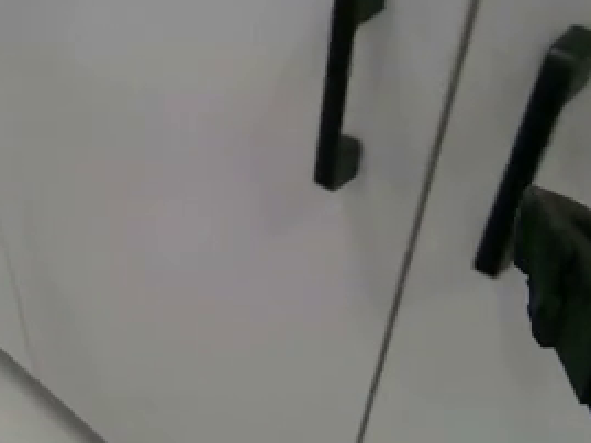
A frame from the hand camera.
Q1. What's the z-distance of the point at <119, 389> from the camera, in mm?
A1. Approximately 669 mm.

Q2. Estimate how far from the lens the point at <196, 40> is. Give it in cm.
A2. About 37 cm.

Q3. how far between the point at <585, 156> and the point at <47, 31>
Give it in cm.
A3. Approximately 34 cm.

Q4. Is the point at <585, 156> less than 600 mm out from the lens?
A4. yes

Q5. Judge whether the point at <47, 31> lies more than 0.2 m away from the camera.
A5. yes

